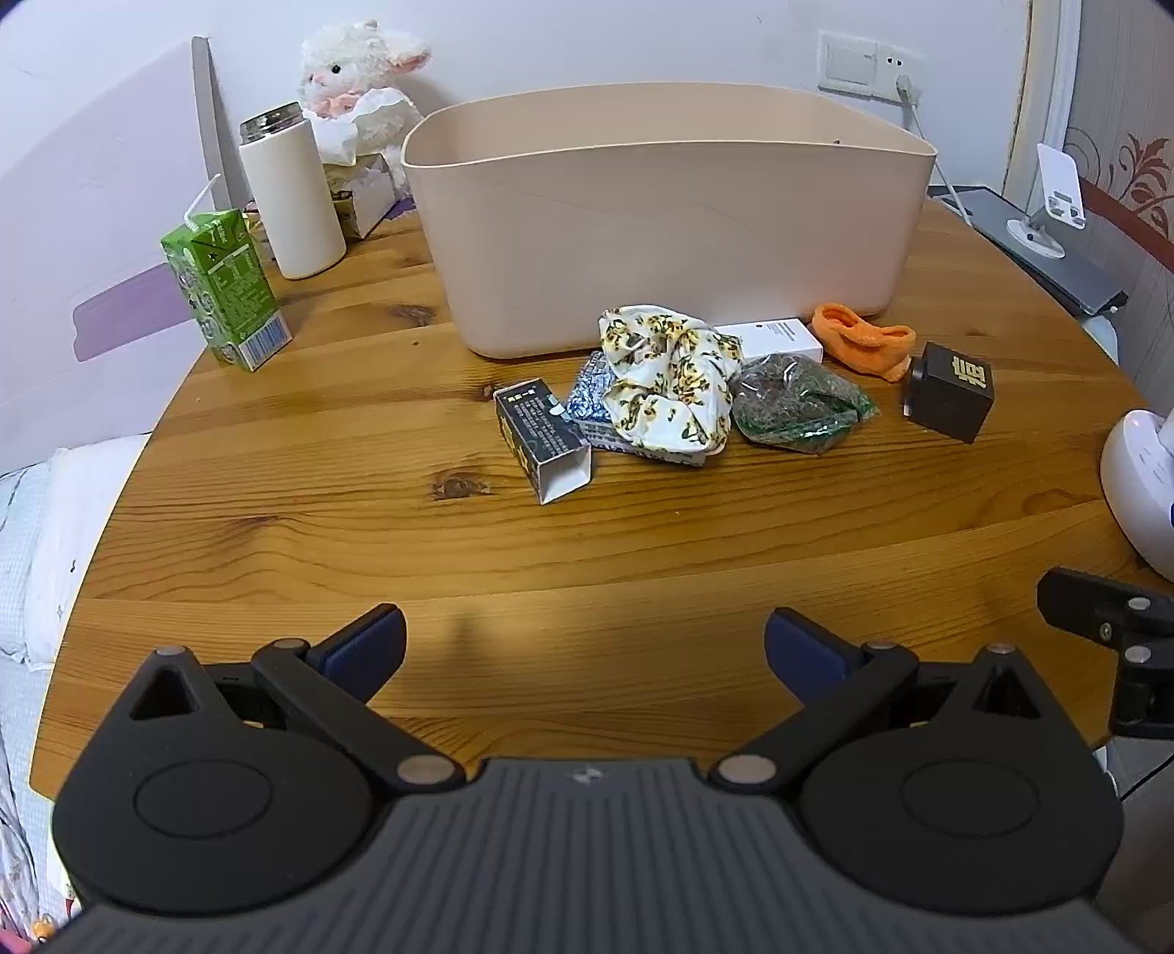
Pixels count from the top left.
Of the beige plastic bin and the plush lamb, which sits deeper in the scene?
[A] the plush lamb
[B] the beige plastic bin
A
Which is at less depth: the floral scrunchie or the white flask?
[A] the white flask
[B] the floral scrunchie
B
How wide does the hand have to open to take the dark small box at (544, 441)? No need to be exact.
1 inch.
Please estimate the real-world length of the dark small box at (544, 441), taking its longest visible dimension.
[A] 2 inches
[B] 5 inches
A
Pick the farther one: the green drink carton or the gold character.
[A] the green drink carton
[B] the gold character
A
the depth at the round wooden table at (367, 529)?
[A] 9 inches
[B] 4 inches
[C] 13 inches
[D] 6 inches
A
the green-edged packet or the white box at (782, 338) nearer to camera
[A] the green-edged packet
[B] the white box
A
